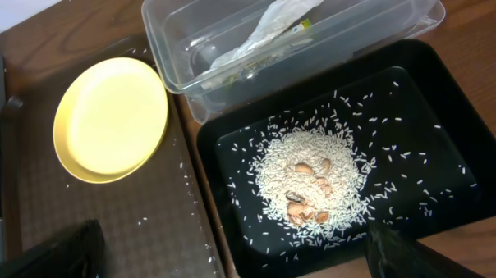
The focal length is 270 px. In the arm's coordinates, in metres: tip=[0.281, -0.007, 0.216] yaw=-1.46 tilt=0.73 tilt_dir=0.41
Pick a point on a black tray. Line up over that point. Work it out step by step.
Black tray: pixel (427, 101)
Going straight down, the gripper lands at: (280, 226)
Error right in the picture ≈ 0.166 m
Error up in the picture ≈ 0.135 m
Picture right, in the arm's axes = (cos(yaw), sin(yaw)) = (cos(-1.46), sin(-1.46)) = (0.111, -0.994)
Picture up, in the arm's axes = (-sin(yaw), cos(yaw)) = (0.994, 0.111)
Move = error right × picture right + error up × picture up = 0.166 × (0.111, -0.994) + 0.135 × (0.994, 0.111) = (0.153, -0.150) m
Target = tip + move = (0.281, -0.007) + (0.153, -0.150) = (0.434, -0.157) m
Length of the move = √(0.153² + (-0.150)²) = 0.214 m
Lined up before moving (within 0.02 m)? 0.214 ≥ 0.02, so no
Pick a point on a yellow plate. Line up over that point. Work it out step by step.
Yellow plate: pixel (112, 113)
Going straight down, the gripper lands at: (280, 226)
Error right in the picture ≈ -0.237 m
Error up in the picture ≈ 0.154 m
Picture right, in the arm's axes = (cos(yaw), sin(yaw)) = (cos(-1.46), sin(-1.46)) = (0.111, -0.994)
Picture up, in the arm's axes = (-sin(yaw), cos(yaw)) = (0.994, 0.111)
Move = error right × picture right + error up × picture up = -0.237 × (0.111, -0.994) + 0.154 × (0.994, 0.111) = (0.127, 0.253) m
Target = tip + move = (0.281, -0.007) + (0.127, 0.253) = (0.408, 0.246) m
Length of the move = √(0.127² + 0.253²) = 0.283 m
Lined up before moving (within 0.02 m)? 0.283 ≥ 0.02, so no
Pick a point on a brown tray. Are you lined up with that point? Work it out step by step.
Brown tray: pixel (163, 262)
Going straight down, the gripper lands at: (280, 226)
Error right in the picture ≈ -0.144 m
Error up in the picture ≈ -0.045 m
Picture right, in the arm's axes = (cos(yaw), sin(yaw)) = (cos(-1.46), sin(-1.46)) = (0.111, -0.994)
Picture up, in the arm's axes = (-sin(yaw), cos(yaw)) = (0.994, 0.111)
Move = error right × picture right + error up × picture up = -0.144 × (0.111, -0.994) + (-0.045) × (0.994, 0.111) = (-0.061, 0.138) m
Target = tip + move = (0.281, -0.007) + (-0.061, 0.138) = (0.220, 0.131) m
Length of the move = √((-0.061)² + 0.138²) = 0.151 m
Lined up (within 0.02 m)? 0.151 ≥ 0.02, so no
